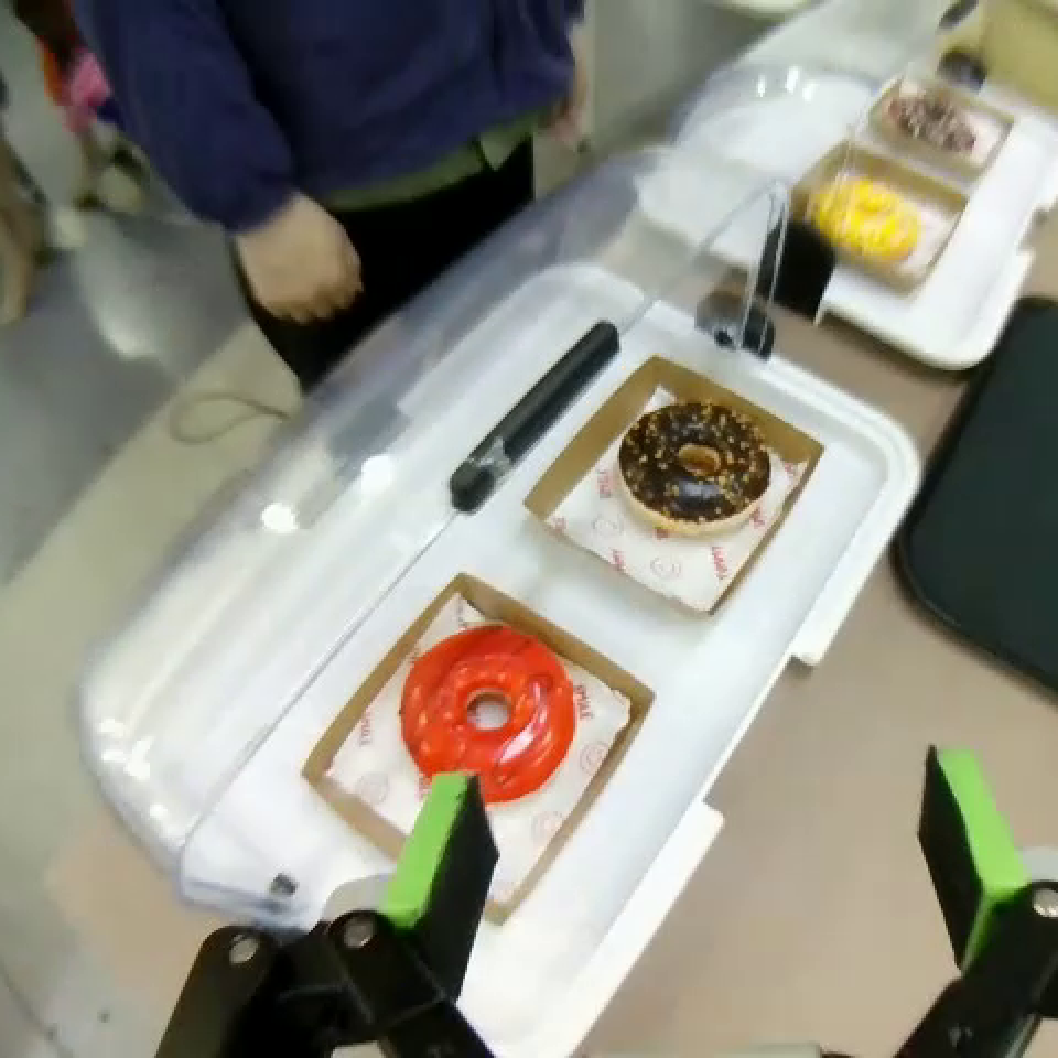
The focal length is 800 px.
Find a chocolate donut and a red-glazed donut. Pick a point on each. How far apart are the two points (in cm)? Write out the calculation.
Chocolate donut: pixel (695, 461), depth ≈ 49.2 cm
Red-glazed donut: pixel (479, 662), depth ≈ 40.1 cm
Offset across the image ≈ 16.1 cm
Depth offset = 49.2 − 40.1 = 9.1 cm
Total distance = √(offset across the image² + depth offset²) = √(16.1² + 9.1²) = 18.5 cm
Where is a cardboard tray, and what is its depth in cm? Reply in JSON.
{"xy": [483, 596], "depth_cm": 43.5}
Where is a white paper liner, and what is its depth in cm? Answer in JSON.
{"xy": [371, 765], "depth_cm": 40.3}
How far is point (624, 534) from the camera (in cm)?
48.3
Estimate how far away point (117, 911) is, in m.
0.35
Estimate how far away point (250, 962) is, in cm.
8.5
